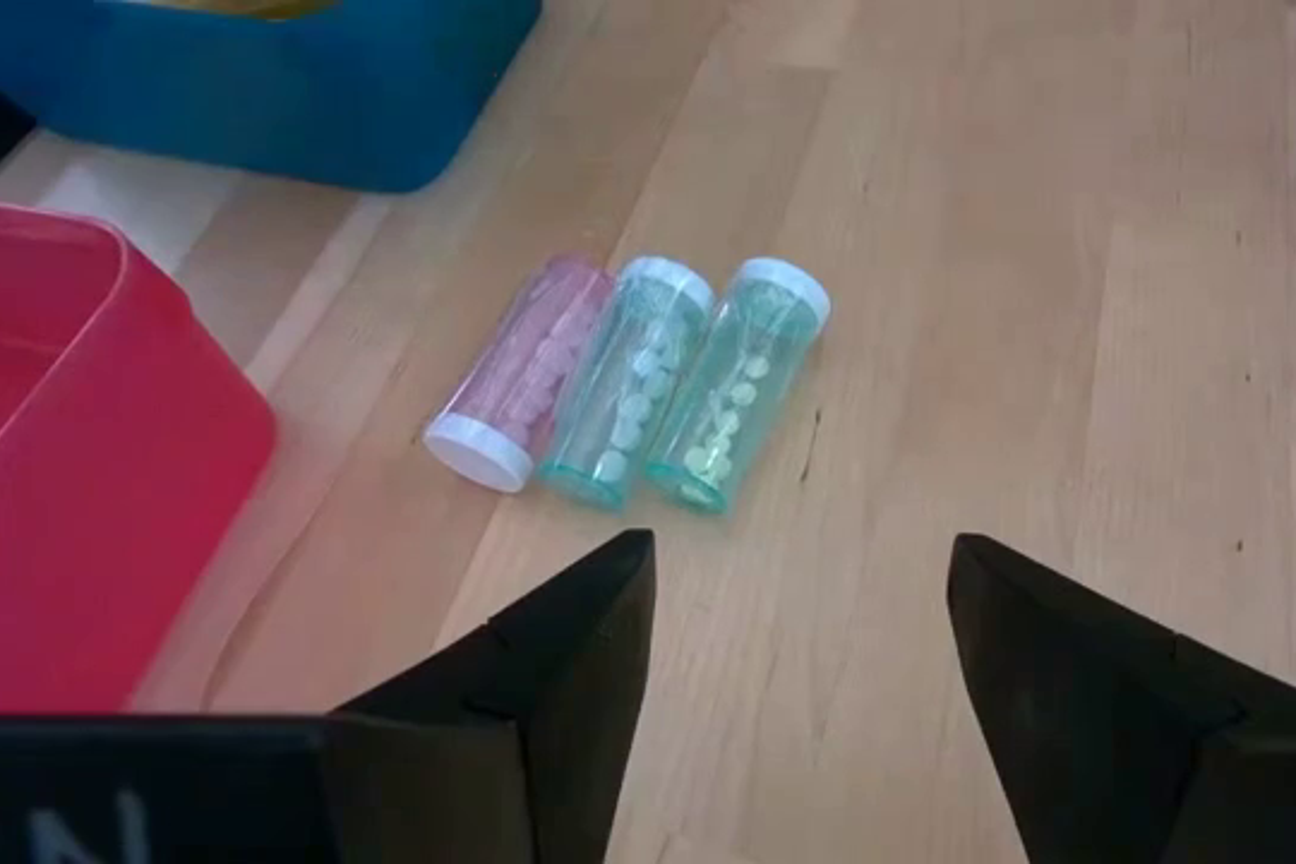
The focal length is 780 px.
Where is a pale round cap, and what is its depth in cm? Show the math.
Location: (474, 447)
Endpoints: (431, 428), (530, 477)
Size in the image = √((530 - 431)² + (477 - 428)²) = 110 px
True size ≈ 2.7 cm
Distance = focal length · true size / size in the image = 780 · 2.7 / 110 = 19.1 cm
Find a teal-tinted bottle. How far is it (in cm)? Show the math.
Location: (771, 315)
Endpoints: (679, 499), (796, 270)
Size in the image = √((796 - 679)² + (499 - 270)²) = 257 px
True size ≈ 6.5 cm
Distance = focal length · true size / size in the image = 780 · 6.5 / 257 = 19.7 cm
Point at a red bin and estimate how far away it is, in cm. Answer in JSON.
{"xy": [116, 418], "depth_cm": 16.4}
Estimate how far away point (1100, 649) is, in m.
0.070
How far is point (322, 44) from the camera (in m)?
0.206
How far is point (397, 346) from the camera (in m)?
0.232
